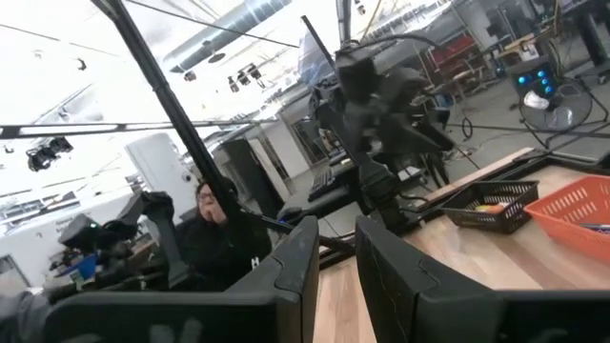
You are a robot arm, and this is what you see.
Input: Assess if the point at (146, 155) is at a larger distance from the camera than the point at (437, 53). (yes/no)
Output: no
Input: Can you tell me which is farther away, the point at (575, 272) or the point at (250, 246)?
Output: the point at (250, 246)
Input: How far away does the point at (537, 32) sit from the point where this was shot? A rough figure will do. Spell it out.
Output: three hundred sixty-six centimetres
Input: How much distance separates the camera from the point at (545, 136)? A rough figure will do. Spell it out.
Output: three hundred nine centimetres
